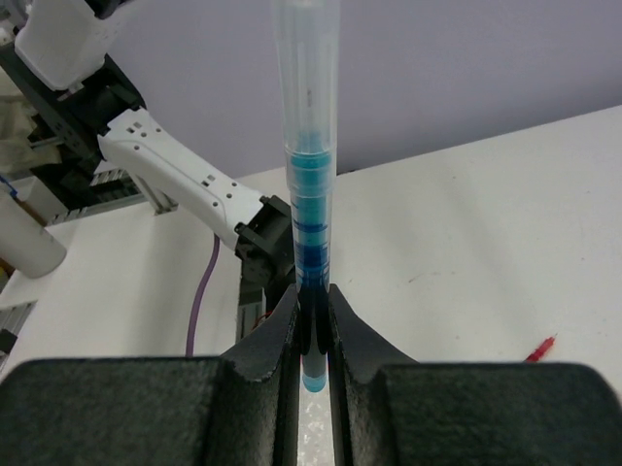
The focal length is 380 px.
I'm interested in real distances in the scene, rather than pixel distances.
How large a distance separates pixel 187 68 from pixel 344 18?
0.252 meters

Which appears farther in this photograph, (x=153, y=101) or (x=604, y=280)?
(x=153, y=101)

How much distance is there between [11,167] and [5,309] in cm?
96.9

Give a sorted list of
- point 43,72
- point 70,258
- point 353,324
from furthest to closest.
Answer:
1. point 70,258
2. point 43,72
3. point 353,324

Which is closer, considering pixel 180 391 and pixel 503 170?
pixel 180 391

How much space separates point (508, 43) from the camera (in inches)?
23.61

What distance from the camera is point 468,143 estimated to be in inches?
26.41

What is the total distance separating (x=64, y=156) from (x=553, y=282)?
153.4cm

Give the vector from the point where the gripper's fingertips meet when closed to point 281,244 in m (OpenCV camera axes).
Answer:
(-0.039, -0.012, 0.269)

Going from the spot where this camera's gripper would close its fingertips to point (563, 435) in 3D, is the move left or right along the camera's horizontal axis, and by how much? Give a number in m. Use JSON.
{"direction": "right", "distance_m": 0.021}

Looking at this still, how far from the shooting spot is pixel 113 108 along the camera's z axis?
0.416 metres

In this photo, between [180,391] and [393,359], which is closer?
[180,391]

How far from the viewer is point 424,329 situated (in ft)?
1.494

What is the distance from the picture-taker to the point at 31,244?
2.159ft

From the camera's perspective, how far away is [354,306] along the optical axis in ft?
1.644

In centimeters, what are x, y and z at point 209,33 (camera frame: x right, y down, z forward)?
(-16.1, -30.3, 55.8)

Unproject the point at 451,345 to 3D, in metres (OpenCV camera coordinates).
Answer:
(0.151, 0.121, 0.434)

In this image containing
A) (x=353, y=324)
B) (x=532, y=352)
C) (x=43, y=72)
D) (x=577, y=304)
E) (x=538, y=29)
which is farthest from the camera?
(x=538, y=29)

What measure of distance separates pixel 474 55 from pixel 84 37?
0.552 m

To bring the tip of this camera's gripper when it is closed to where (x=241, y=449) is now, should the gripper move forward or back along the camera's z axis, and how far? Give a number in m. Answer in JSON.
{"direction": "back", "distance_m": 0.097}

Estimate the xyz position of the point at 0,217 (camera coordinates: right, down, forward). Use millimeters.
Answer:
(-513, -34, 609)

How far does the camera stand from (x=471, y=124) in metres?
0.697

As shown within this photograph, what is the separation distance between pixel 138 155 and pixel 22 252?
1.377 ft

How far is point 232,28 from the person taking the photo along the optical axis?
556 mm

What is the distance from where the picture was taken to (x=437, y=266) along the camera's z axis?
1.677 ft

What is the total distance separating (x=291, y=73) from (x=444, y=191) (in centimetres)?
56.5

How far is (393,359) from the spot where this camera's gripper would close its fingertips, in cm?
7.2
